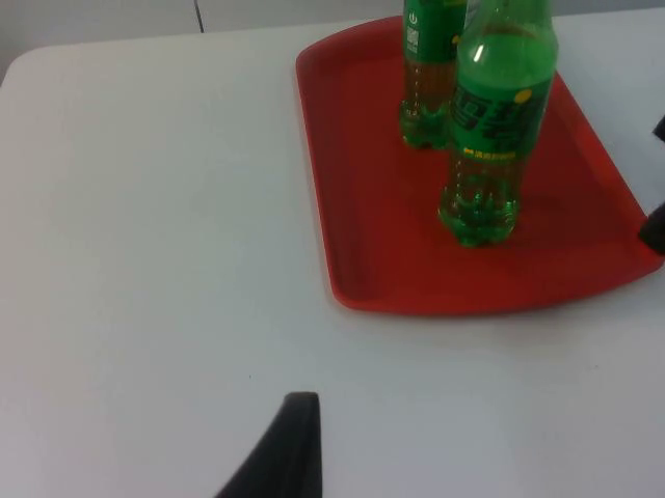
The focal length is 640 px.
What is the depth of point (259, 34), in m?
0.725
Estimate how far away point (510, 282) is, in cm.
48.5
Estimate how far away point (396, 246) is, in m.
0.512
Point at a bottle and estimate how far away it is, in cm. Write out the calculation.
Position in the image: (497, 134)
Opposite edges: (450, 116), (540, 127)
Size in pixels = sqrt((540 - 450)^2 + (127 - 116)^2) = 91 px
True size ≈ 5.9 cm
Distance from the camera = focal length * true size / size in pixels = 640 * 5.9 / 91 = 41.5 cm
